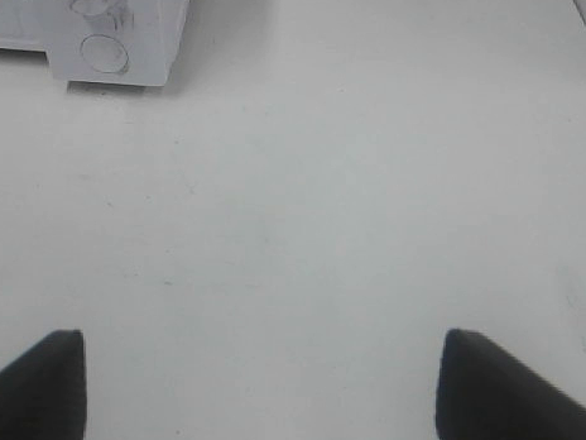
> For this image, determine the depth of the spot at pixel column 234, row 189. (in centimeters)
46.9
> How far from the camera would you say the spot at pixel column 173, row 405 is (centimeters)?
36.2
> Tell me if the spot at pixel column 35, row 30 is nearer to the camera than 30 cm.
no
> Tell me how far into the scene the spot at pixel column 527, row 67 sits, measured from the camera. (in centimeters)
59.1
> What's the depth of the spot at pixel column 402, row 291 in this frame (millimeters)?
423
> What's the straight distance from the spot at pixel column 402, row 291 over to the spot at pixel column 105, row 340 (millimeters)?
193
